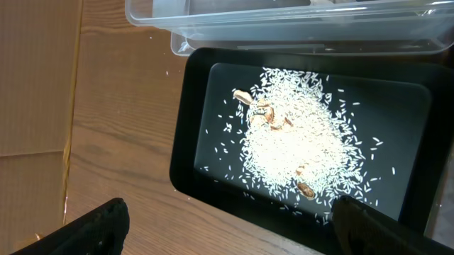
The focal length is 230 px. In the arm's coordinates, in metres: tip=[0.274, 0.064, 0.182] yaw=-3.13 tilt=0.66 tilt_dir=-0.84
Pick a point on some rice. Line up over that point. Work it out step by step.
Rice: pixel (290, 142)
Spot straight below the gripper: (302, 160)
Gap right in the picture ≈ -0.014 m
Gap up in the picture ≈ 0.021 m
Picture right, in the arm's axes = (cos(yaw), sin(yaw)) = (cos(-3.13), sin(-3.13)) = (-1.000, -0.012)
Picture up, in the arm's axes = (-sin(yaw), cos(yaw)) = (0.012, -1.000)
Move = gap right × picture right + gap up × picture up = -0.014 × (-1.000, -0.012) + 0.021 × (0.012, -1.000) = (0.014, -0.021) m
Goal = tip + move = (0.274, 0.064) + (0.014, -0.021) = (0.288, 0.043) m
Distance to move = √(0.014² + (-0.021)²) = 0.025 m
Lined up before the move (within 0.02 m)? 0.025 ≥ 0.02, so no
